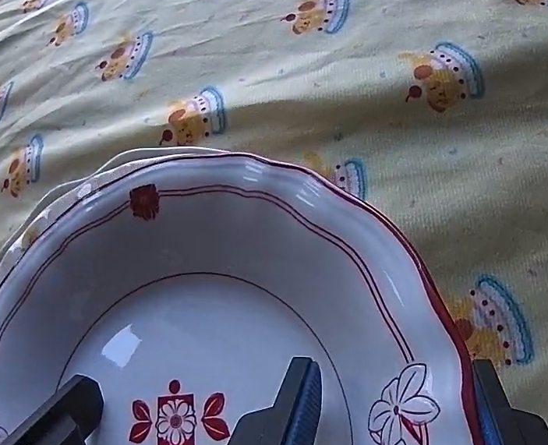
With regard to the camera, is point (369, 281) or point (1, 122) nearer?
point (369, 281)

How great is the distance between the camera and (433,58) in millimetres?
201

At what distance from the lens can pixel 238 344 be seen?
14.5 centimetres

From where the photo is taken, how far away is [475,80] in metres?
0.19

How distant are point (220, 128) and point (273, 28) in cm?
6.7

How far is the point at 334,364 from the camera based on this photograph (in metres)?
0.13

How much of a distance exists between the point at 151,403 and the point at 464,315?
116 millimetres

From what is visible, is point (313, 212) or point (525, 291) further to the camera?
point (525, 291)

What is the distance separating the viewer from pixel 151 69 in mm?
256

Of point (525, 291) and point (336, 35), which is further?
point (336, 35)

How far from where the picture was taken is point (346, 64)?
21.5 cm

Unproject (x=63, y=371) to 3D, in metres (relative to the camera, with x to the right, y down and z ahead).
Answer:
(-0.081, 0.052, 0.161)

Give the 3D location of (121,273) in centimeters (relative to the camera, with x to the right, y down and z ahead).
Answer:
(-5.4, 1.7, 16.2)

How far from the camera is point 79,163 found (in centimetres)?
24.2

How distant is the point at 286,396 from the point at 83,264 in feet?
0.32

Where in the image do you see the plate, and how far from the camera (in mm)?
(206, 309), 152 mm

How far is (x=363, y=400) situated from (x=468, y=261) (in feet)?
0.26

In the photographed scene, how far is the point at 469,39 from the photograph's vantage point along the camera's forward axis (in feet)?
0.65
